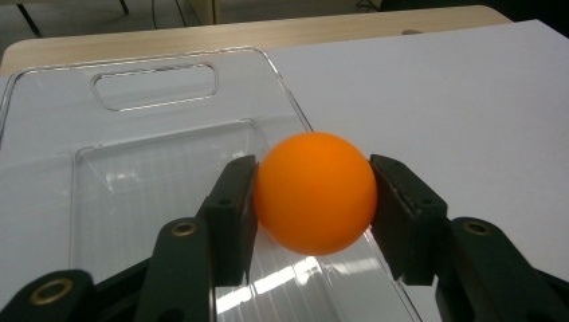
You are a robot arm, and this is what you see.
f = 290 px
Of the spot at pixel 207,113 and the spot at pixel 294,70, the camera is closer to the spot at pixel 207,113.
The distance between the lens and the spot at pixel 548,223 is 25.3 centimetres.
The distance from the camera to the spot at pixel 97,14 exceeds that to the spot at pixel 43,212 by 126.5 centimetres.
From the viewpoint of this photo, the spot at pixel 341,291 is 19.5 centimetres away.
